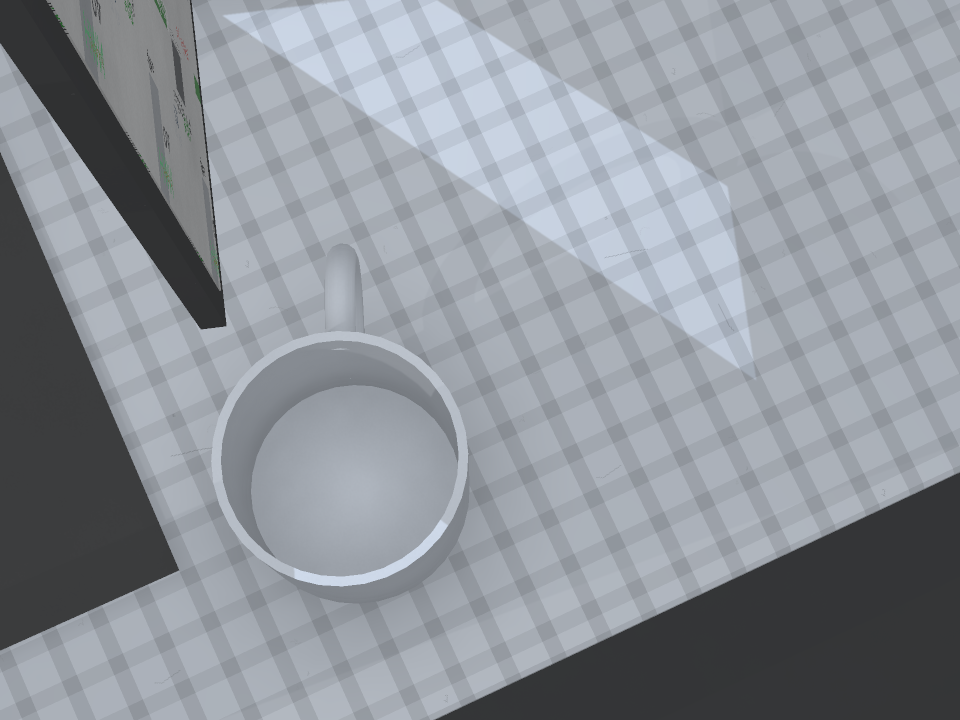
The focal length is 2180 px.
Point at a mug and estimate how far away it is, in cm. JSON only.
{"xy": [343, 457], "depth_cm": 76.8}
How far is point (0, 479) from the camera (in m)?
0.77
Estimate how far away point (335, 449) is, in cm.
76.9
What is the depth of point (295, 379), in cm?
72.9
